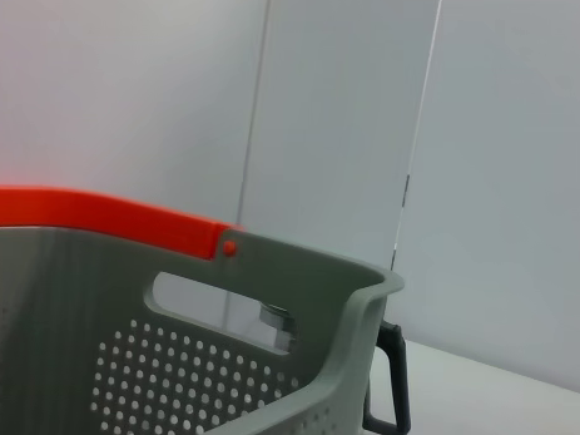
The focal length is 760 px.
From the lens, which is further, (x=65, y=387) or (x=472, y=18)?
(x=472, y=18)

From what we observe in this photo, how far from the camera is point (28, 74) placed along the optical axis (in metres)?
0.461

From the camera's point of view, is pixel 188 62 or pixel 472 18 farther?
pixel 472 18

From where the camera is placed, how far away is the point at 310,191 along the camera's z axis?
75.5cm

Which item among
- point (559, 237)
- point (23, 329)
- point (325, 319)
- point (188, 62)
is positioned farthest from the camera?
point (559, 237)

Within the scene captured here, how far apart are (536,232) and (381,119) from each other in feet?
0.755

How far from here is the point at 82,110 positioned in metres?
0.495

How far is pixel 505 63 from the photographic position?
908mm

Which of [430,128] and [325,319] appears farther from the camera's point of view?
[430,128]

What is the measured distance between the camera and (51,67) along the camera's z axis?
47.2 centimetres

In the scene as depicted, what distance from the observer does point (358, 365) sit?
334mm

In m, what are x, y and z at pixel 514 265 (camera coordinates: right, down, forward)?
(0.271, 0.058, 0.915)

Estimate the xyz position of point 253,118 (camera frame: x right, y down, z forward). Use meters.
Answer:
(-0.030, -0.083, 0.642)

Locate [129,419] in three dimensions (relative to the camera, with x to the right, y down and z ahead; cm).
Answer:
(-10.0, 12.7, 48.0)

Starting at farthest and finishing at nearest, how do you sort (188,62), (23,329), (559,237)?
(559,237) → (188,62) → (23,329)

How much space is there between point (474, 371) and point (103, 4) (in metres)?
0.600

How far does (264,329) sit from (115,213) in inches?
10.41

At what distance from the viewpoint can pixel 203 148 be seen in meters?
0.596

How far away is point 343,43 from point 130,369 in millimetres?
411

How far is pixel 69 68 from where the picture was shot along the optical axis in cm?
48.2

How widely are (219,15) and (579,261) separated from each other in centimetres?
52.6

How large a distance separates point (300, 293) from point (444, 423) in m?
0.351

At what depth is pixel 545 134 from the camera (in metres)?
0.889
